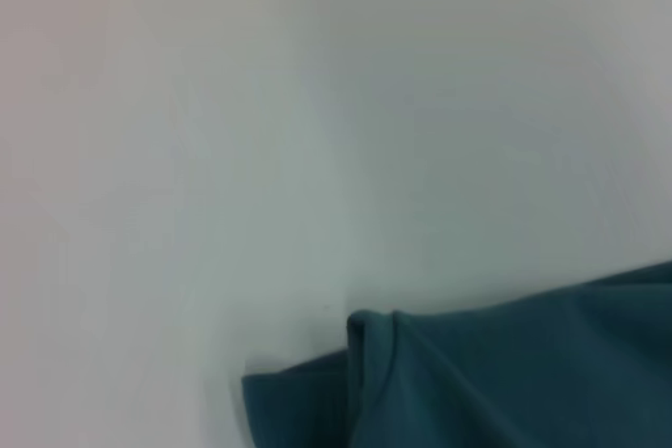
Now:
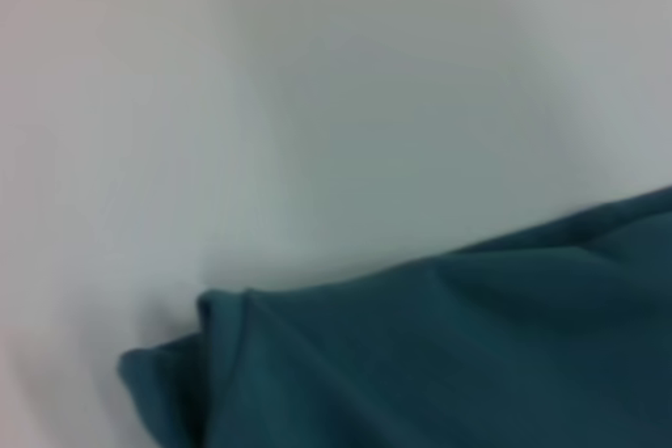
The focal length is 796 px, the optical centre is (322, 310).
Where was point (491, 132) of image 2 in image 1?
[619, 171]
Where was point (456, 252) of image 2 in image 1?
[586, 284]
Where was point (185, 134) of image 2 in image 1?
[331, 166]
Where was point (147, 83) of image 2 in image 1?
[298, 119]
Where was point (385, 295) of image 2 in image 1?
[523, 322]
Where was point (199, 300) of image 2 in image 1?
[350, 320]
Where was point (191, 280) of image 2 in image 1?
[337, 304]
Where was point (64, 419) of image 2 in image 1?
[224, 425]
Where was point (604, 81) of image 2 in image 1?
out of view
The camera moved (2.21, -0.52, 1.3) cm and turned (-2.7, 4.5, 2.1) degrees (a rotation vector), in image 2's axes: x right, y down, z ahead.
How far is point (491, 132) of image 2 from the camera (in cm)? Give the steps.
In image 1: (619, 171)
Lens distortion: small
Without the rotation = (619, 171) rotated by (2.7, -4.5, -2.1) degrees = (546, 127)
Disparity in x = 546 - 491 = 55 px
Pixels from centre = 546 - 322 = 224 px
Depth = (focal length * move right - pixels from centre * move ahead) / disparity = (796 * 2.21 - 224 * 1.3) / 55 = (1759.16 - 291.2) / 55 = 1467.96 / 55 = 26.7 cm
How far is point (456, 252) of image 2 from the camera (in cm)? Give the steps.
In image 1: (586, 284)
Lens distortion: small
Without the rotation = (586, 284) rotated by (2.7, -4.5, -2.1) degrees = (517, 239)
Disparity in x = 517 - 456 = 61 px
Pixels from centre = 517 - 322 = 195 px
Depth = (focal length * move right - pixels from centre * move ahead) / disparity = (796 * 2.21 - 195 * 1.3) / 61 = (1759.16 - 253.5) / 61 = 1505.66 / 61 = 24.7 cm
